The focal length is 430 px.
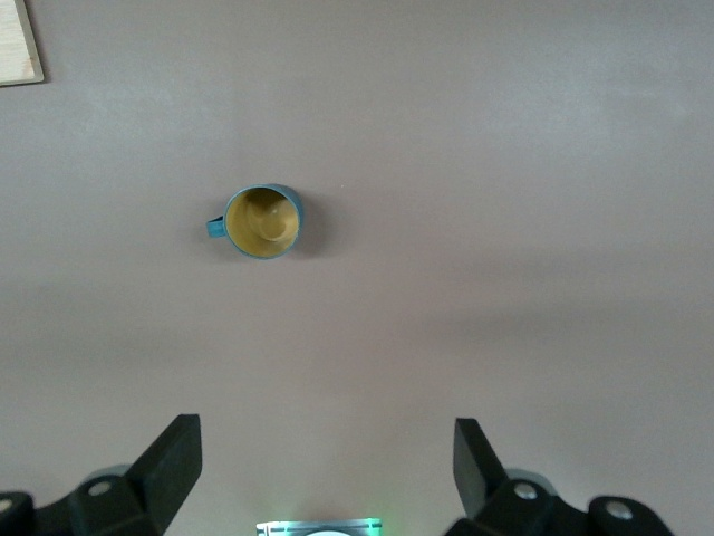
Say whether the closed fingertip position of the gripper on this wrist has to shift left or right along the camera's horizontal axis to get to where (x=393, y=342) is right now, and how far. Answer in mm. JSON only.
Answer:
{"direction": "right", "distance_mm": 58}

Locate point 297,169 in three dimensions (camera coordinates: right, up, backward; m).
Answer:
(-0.079, 0.127, -0.545)

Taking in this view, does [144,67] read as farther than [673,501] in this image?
No

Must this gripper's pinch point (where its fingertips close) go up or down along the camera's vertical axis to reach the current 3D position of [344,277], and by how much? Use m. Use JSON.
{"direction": "up", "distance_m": 0.049}

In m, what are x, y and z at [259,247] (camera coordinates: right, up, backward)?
(-0.122, 0.027, -0.525)

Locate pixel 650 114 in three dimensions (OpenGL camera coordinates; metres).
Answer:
(0.370, 0.197, -0.544)

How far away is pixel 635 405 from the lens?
64.5 cm

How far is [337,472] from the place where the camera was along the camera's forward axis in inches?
25.78

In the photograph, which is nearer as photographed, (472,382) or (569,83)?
(569,83)

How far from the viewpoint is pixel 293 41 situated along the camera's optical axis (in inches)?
20.04

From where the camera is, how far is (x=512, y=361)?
619 millimetres

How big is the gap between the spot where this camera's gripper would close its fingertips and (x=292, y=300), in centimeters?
43.0

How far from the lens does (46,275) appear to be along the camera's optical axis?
0.565 m

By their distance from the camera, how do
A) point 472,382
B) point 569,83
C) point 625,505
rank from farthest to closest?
point 472,382
point 569,83
point 625,505

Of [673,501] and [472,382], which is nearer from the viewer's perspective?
[472,382]

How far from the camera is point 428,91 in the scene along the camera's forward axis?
52.8 cm

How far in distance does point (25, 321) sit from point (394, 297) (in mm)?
501

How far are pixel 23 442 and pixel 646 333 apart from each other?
36.01 inches

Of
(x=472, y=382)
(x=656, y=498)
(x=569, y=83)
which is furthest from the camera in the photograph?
(x=656, y=498)

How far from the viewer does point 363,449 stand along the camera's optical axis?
0.647 meters

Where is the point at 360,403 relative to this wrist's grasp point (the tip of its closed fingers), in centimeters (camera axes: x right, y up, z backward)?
(1.2, -13.5, -46.4)

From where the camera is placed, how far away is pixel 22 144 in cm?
52.5

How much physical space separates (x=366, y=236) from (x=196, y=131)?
9.76 inches

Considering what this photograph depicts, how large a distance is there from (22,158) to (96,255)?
0.468 ft

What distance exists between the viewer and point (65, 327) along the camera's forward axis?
1.913 feet

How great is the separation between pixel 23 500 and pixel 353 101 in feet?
1.646

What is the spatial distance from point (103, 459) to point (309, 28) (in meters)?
0.663
